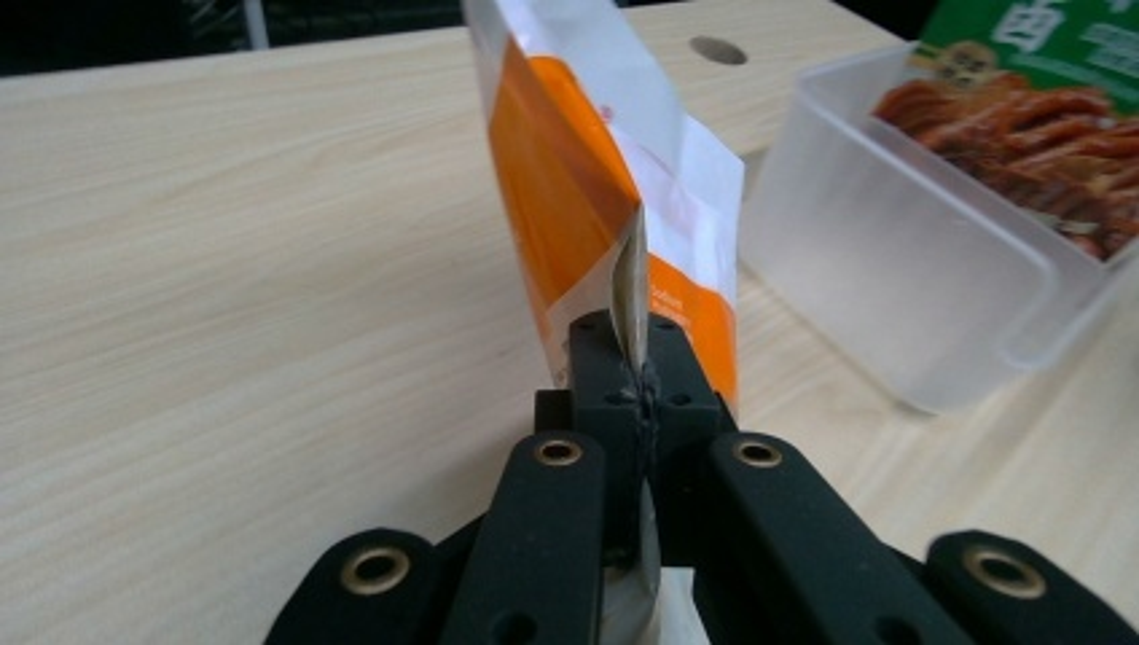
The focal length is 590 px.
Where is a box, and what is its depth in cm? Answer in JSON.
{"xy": [946, 288], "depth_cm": 21.5}
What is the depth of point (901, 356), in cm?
24.4
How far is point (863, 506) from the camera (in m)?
0.222
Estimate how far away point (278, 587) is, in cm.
16.5
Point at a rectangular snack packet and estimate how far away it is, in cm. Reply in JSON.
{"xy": [627, 240], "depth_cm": 9.9}
